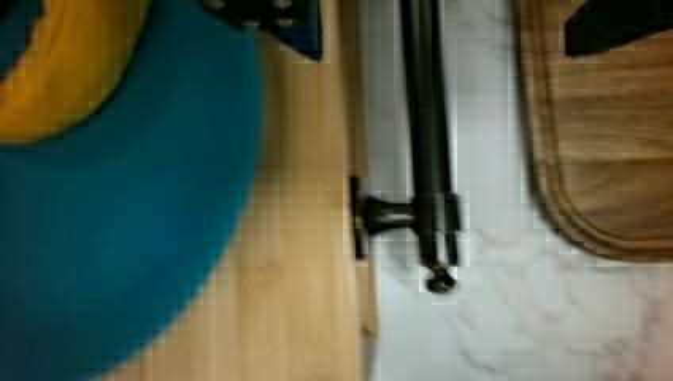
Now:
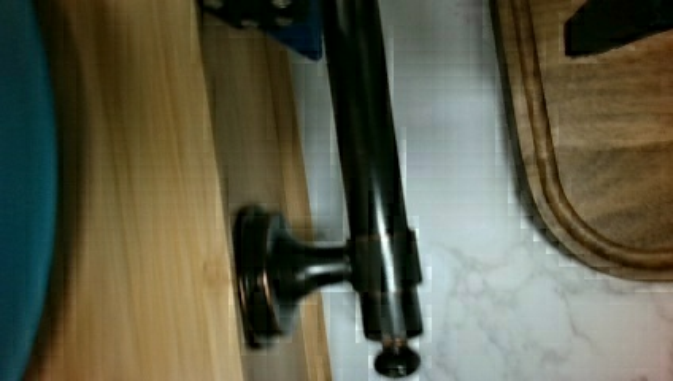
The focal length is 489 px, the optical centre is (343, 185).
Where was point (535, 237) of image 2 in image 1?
[541, 225]
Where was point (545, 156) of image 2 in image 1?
[552, 162]
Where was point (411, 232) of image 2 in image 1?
[457, 196]
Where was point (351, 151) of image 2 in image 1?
[419, 138]
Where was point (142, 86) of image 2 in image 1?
[301, 81]
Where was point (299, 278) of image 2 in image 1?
[378, 219]
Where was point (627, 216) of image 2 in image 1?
[612, 211]
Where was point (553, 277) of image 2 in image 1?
[553, 256]
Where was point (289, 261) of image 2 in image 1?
[372, 208]
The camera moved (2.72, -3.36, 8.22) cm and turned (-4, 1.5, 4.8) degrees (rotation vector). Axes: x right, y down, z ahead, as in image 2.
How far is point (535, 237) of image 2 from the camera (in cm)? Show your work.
Match in image 1: (541, 225)
Lens distortion: small
Corrected for the turn = (541, 225) rotated by (4, -1.5, -4.8) degrees = (527, 175)
Parallax in y = 175 - 237 = -62 px
Pixels from centre = 175 - 185 = -10 px
Depth = (focal length * move down - pixels from centre * move ahead) / parallax = (489 * (-3.36) - (-10) * 8.22) / (-62) = (-1643.04 - (-82.2)) / (-62) = -1560.84 / (-62) = 25.2 cm
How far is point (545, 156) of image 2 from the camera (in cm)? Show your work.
Match in image 1: (552, 162)
Lens distortion: small
Corrected for the turn = (552, 162) rotated by (4, -1.5, -4.8) degrees = (534, 111)
Parallax in y = 111 - 156 = -45 px
Pixels from centre = 111 - 185 = -74 px
Depth = (focal length * move down - pixels from centre * move ahead) / parallax = (489 * (-3.36) - (-74) * 8.22) / (-45) = (-1643.04 - (-608.28)) / (-45) = -1034.76 / (-45) = 23.0 cm
